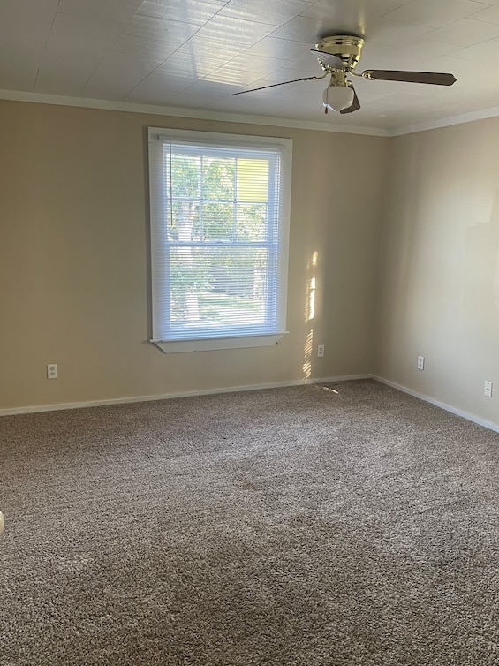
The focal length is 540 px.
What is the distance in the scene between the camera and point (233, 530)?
263 cm

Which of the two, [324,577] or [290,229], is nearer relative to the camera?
[324,577]

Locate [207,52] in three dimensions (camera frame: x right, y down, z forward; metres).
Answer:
(-0.21, -1.42, 2.72)

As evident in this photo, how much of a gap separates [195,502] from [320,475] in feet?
2.61

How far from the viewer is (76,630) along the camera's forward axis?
1.97m

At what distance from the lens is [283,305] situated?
484cm

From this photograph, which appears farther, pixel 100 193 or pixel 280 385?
pixel 280 385

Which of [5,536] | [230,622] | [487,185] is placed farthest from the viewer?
[487,185]

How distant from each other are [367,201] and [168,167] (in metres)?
1.92

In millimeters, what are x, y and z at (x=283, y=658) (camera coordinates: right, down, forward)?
(120, 1131, 1861)

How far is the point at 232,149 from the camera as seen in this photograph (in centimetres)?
442

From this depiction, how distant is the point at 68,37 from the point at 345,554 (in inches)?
107

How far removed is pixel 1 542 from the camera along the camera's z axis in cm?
249

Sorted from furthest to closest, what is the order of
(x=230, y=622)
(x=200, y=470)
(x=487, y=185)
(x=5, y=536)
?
(x=487, y=185) → (x=200, y=470) → (x=5, y=536) → (x=230, y=622)

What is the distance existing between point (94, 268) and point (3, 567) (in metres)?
2.38

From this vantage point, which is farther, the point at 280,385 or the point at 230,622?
the point at 280,385

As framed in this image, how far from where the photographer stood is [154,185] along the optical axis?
4.20 metres

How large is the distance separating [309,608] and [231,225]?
3134 mm

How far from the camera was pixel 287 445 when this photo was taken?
12.0 ft

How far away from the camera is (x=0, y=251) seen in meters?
3.87

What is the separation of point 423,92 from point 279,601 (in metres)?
3.10

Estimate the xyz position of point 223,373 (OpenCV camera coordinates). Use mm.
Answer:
(-233, 355, 4737)

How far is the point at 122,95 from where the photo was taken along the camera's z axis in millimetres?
3773
